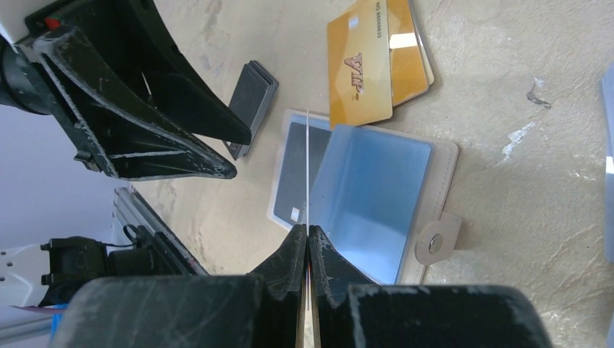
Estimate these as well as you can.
do i go right to grab the orange-yellow card at pixel x=359, y=54?
A) Yes
B) No
A
How far should the end effector advance along its axis to be level with the orange-yellow card at pixel x=359, y=54?
A) 209 mm
B) 132 mm
B
